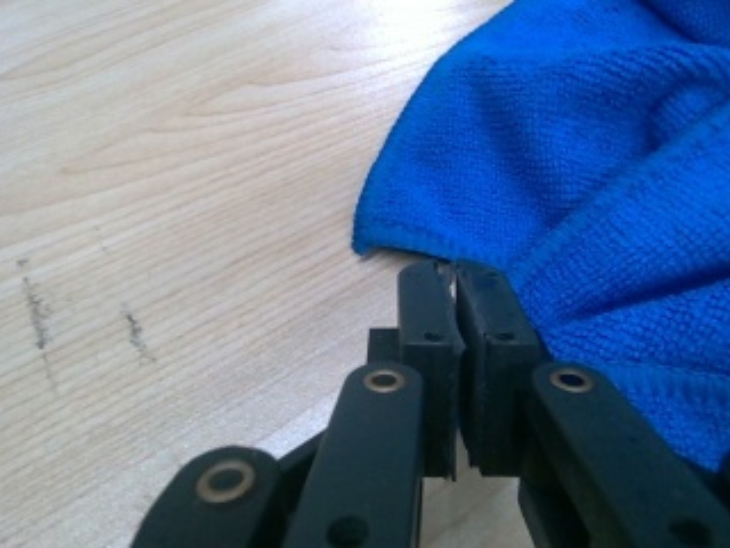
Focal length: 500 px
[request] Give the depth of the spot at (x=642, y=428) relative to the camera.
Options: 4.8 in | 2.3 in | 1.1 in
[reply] 2.3 in
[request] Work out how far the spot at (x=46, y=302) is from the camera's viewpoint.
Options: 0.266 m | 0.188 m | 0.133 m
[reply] 0.133 m
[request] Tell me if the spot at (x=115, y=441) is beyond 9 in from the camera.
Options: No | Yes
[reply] No
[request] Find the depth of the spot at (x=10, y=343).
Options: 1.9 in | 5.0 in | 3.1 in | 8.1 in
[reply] 5.0 in
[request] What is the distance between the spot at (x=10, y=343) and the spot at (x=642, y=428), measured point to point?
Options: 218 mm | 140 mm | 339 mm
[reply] 140 mm
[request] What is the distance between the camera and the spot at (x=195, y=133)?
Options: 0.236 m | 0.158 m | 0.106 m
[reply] 0.158 m
